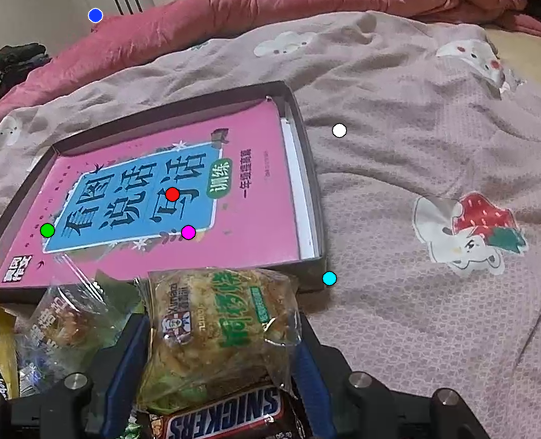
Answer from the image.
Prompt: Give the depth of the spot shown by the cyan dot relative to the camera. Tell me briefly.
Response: Close to 17.0 cm.

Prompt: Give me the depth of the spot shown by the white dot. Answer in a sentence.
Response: It's roughly 26.1 cm from the lens.

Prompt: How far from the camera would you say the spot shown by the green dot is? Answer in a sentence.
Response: The spot shown by the green dot sits about 24.8 cm away.

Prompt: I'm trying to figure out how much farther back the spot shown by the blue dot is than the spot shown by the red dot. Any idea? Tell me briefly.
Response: Approximately 218.9 cm.

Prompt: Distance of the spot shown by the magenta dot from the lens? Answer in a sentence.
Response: The depth is 21.5 cm.

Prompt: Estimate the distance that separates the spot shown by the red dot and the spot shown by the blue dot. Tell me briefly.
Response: Somewhere around 354.3 cm.

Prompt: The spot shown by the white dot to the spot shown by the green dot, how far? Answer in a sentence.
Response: It's about 28.9 cm.

